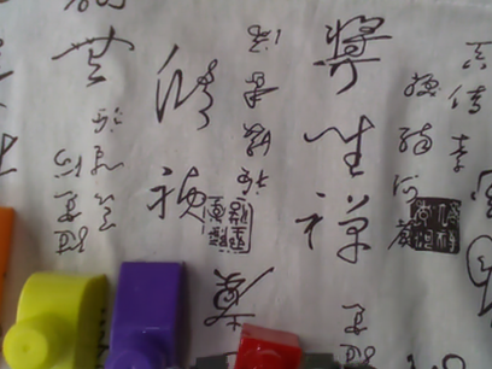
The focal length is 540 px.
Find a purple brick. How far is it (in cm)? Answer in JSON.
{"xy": [146, 309], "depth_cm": 27.4}
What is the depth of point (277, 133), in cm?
31.2
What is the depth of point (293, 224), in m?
0.310
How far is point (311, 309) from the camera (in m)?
0.308
